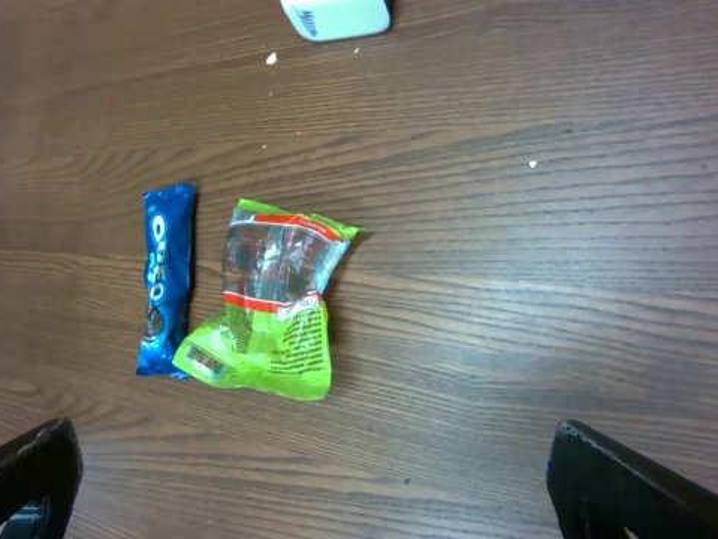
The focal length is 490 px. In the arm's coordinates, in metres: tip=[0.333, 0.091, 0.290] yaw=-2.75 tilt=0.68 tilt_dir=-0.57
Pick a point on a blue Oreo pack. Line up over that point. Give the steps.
Blue Oreo pack: pixel (168, 202)
Where the gripper would land: (479, 354)
Offset right in the image ≈ -0.291 m
Offset up in the image ≈ 0.142 m
Image right, in the arm's axes = (cos(yaw), sin(yaw)) = (cos(-2.75), sin(-2.75)) = (-0.924, -0.382)
Image up, in the arm's axes = (-sin(yaw), cos(yaw)) = (0.382, -0.924)
Move = offset right · image right + offset up · image up = -0.291 · (-0.924, -0.382) + 0.142 · (0.382, -0.924) = (0.323, -0.020) m
Goal = tip + move = (0.333, 0.091) + (0.323, -0.020) = (0.656, 0.071) m
Distance to move = √(0.323² + (-0.020)²) = 0.324 m
Lined up already (within 0.02 m)? 0.324 ≥ 0.02, so no
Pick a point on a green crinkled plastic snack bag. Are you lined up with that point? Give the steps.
Green crinkled plastic snack bag: pixel (258, 349)
Where the gripper would land: (479, 354)
Offset right in the image ≈ -0.170 m
Offset up in the image ≈ 0.001 m
Image right, in the arm's axes = (cos(yaw), sin(yaw)) = (cos(-2.75), sin(-2.75)) = (-0.924, -0.382)
Image up, in the arm's axes = (-sin(yaw), cos(yaw)) = (0.382, -0.924)
Move = offset right · image right + offset up · image up = -0.170 · (-0.924, -0.382) + 0.001 · (0.382, -0.924) = (0.157, 0.064) m
Goal = tip + move = (0.333, 0.091) + (0.157, 0.064) = (0.490, 0.155) m
Distance to move = √(0.157² + 0.064²) = 0.170 m
Lined up (within 0.02 m)? 0.170 ≥ 0.02, so no
